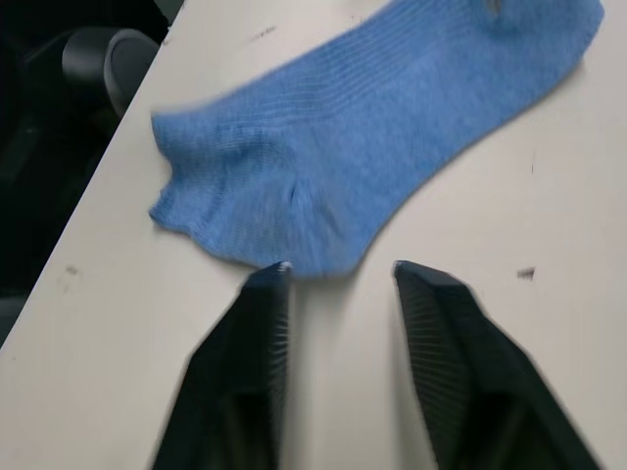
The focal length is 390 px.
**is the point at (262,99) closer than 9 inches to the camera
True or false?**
true

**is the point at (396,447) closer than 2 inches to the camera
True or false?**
false

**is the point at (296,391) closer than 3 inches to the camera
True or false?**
false

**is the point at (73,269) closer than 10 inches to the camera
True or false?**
true

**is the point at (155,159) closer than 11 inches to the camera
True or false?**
true

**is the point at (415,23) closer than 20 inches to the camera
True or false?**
true

